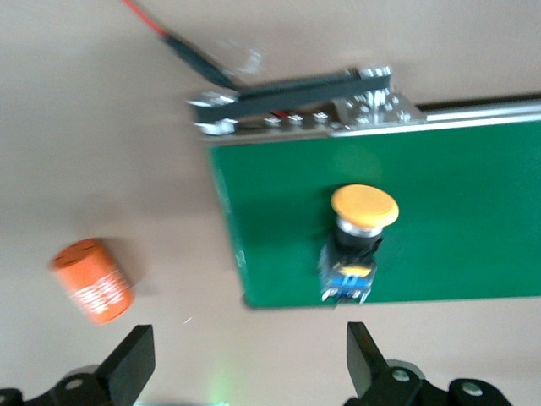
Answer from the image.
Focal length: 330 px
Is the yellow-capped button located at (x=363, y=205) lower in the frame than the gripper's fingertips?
no
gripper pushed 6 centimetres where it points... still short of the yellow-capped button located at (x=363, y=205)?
no
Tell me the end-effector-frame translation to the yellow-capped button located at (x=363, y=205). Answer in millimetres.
66 millimetres to the right, 60 millimetres up, 43 millimetres forward
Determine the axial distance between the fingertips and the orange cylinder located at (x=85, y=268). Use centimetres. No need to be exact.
15 centimetres
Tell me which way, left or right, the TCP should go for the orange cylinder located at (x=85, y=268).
left
